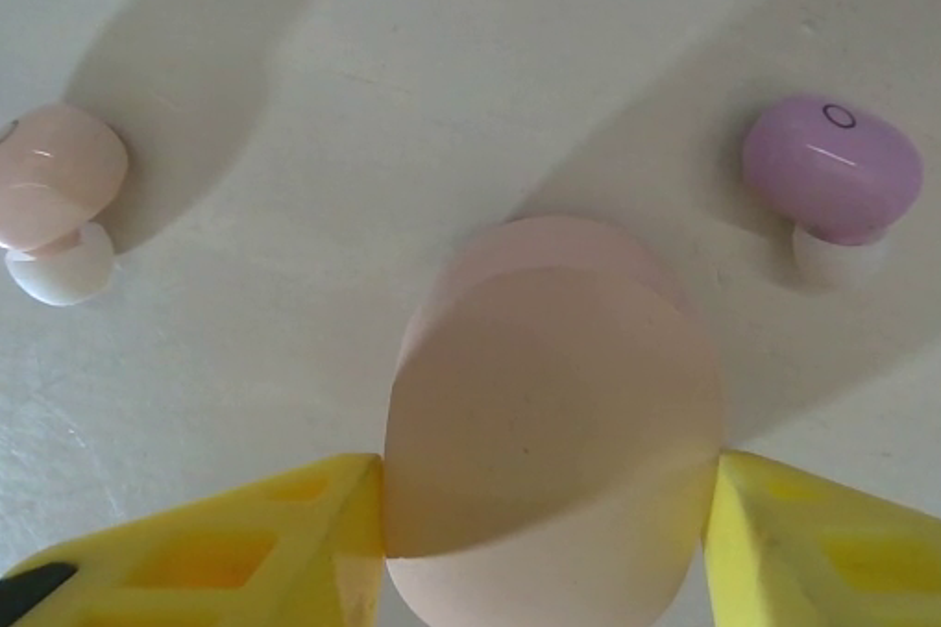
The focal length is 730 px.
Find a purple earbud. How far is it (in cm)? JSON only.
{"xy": [831, 169], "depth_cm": 8.4}
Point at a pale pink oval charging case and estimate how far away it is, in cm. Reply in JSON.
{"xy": [549, 417], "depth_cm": 7.9}
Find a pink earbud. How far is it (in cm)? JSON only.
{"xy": [41, 178], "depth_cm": 8.8}
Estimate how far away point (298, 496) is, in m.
0.079
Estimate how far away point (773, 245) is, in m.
0.102
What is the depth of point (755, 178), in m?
0.090
